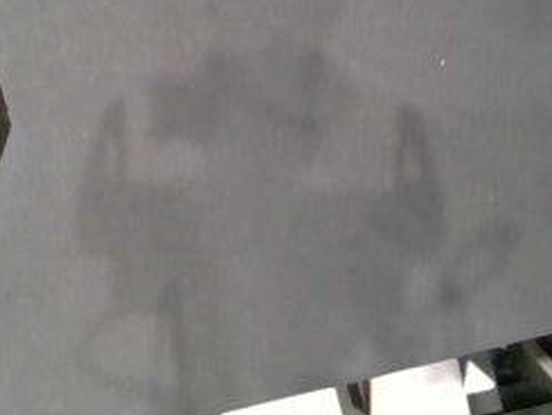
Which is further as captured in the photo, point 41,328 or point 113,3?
point 41,328

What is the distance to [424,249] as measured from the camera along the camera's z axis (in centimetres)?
28.7

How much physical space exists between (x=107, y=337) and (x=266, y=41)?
0.424ft

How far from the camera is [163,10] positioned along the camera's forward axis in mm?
258

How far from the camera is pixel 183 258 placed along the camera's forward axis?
0.923ft

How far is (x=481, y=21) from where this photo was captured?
0.267 meters

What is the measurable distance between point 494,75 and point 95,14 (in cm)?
14.8

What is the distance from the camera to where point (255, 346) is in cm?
29.2

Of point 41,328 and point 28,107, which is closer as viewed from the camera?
point 28,107

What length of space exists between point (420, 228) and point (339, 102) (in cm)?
5.8

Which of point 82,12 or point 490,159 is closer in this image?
point 82,12

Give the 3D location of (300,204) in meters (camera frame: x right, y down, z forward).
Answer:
(0.009, -0.002, 0.279)

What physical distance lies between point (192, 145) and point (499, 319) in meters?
0.137

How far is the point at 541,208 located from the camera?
28.6 cm

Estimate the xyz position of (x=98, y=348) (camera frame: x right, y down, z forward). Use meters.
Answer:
(-0.070, 0.054, 0.288)

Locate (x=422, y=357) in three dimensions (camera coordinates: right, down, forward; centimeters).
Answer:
(5.7, 5.8, 29.8)

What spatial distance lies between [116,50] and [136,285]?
0.294ft

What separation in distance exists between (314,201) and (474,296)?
2.88 inches

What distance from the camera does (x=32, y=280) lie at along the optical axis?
27.9cm

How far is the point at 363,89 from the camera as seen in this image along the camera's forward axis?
27.0cm

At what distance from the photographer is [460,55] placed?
0.270m
